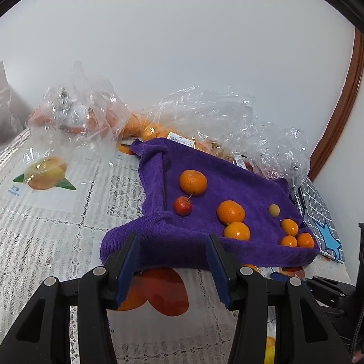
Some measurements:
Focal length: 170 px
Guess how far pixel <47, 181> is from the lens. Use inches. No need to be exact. Close to 6 inches.
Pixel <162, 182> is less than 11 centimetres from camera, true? No.
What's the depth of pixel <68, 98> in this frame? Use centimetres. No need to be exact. The camera is 21 centimetres from pixel <68, 98>.
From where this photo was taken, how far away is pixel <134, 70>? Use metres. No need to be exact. About 0.34 metres from the camera.
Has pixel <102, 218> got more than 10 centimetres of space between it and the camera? Yes.
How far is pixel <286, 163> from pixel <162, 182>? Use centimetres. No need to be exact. Estimated: 38 centimetres.
